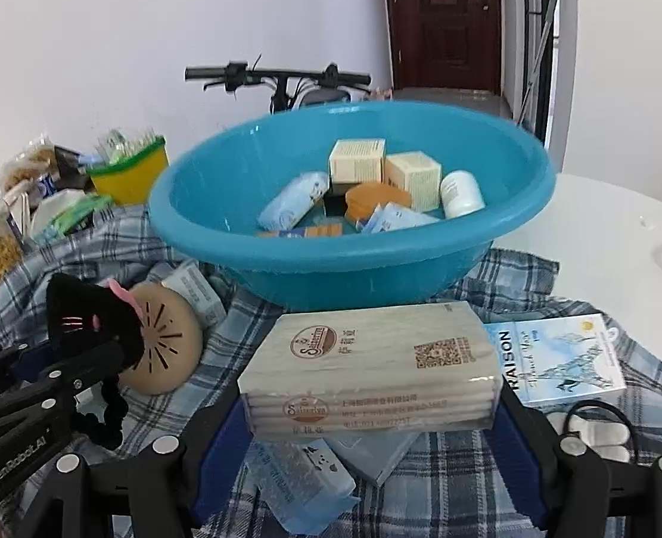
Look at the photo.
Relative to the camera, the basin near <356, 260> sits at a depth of 17.1 cm.
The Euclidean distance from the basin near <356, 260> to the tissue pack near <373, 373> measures 8.3 cm.
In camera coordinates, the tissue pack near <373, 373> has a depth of 9.5 cm.
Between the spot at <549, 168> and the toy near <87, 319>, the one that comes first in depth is the toy near <87, 319>.
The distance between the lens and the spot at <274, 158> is 42.1 cm.
